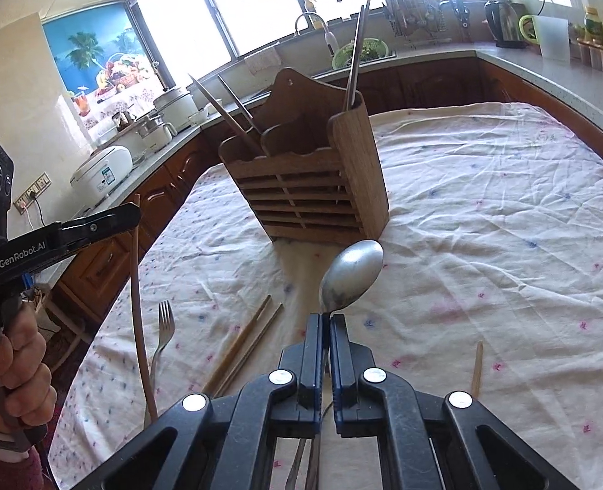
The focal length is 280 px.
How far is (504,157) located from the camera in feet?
0.970

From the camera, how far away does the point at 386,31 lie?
3.909ft

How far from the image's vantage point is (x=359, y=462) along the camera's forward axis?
138mm

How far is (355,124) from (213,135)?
1.419 meters

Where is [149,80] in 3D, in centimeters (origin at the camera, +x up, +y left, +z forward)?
(134.2, 127.7, 175.2)

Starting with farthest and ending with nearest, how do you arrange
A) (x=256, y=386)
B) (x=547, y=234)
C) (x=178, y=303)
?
(x=178, y=303), (x=547, y=234), (x=256, y=386)

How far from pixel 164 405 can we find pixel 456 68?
133.6 cm

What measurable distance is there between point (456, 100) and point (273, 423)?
129.7cm

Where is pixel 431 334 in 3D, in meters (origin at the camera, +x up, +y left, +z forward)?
(-0.068, -0.097, 0.186)

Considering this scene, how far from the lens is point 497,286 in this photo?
0.609 ft

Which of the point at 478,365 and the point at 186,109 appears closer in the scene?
the point at 478,365

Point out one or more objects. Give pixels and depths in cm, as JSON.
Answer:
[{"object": "fork", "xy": [163, 333], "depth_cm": 30.7}, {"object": "metal spoon", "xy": [353, 276], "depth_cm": 12.1}, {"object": "flowered tablecloth", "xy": [498, 256], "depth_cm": 20.5}, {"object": "single chopstick", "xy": [478, 369], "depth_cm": 14.9}]

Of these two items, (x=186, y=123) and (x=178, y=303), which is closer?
(x=178, y=303)

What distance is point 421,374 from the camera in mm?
168

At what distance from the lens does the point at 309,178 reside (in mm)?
248

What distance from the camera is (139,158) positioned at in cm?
142.5

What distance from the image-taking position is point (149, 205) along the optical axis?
1.116 metres

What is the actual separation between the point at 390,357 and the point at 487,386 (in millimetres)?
77
